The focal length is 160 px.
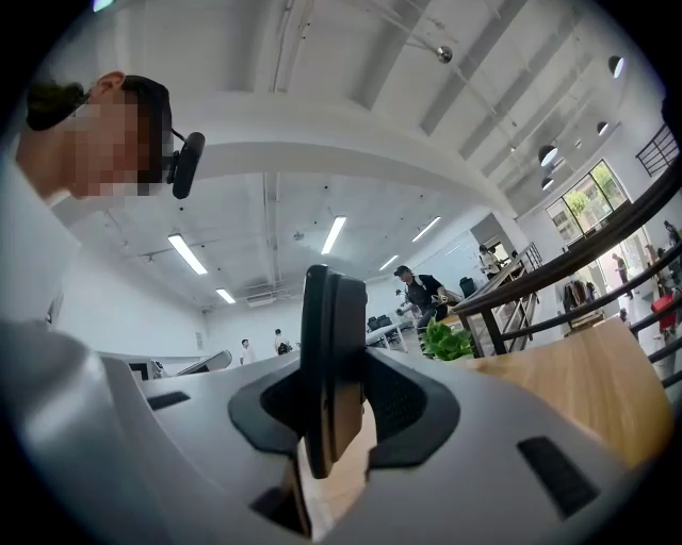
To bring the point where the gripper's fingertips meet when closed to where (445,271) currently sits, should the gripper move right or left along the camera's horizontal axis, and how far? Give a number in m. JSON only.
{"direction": "right", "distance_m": 3.725}

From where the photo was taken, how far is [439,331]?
0.639m

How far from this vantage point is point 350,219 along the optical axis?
440.7 centimetres

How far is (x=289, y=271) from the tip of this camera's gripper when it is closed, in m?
6.034

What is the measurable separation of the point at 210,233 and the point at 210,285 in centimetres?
238.1

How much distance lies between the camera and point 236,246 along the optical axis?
10.788 ft

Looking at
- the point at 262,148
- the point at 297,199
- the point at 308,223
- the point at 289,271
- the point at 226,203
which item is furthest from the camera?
the point at 289,271

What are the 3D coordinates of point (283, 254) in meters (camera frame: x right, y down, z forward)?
(-1.848, -0.459, 4.702)

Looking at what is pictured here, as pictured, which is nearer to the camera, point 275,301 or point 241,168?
point 241,168

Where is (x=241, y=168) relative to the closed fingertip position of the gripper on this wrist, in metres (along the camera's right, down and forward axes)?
(-0.625, -0.674, 0.682)

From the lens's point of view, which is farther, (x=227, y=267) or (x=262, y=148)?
(x=227, y=267)

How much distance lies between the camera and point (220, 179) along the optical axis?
73.81 inches

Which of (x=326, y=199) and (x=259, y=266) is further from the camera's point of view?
(x=259, y=266)

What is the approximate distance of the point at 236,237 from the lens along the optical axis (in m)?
2.926

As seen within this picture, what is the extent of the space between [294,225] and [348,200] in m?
1.448

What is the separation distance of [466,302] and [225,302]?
22.676 feet

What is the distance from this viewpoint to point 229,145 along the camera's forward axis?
0.634m

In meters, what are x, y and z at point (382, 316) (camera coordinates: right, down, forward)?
(1.607, 2.020, 6.699)

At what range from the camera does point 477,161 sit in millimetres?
3208

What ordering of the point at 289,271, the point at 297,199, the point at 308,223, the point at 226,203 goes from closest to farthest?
the point at 226,203 < the point at 297,199 < the point at 308,223 < the point at 289,271

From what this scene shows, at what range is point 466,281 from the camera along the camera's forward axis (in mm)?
4694

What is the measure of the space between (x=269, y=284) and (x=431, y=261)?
6227 mm

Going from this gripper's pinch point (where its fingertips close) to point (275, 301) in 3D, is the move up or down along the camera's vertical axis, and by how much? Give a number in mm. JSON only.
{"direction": "down", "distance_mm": 1173}

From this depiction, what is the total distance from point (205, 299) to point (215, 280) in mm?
1458

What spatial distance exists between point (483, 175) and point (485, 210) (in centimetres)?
110.7

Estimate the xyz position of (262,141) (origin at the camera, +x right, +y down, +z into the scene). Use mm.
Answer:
(-463, -729, 705)

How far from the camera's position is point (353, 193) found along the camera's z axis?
3515mm
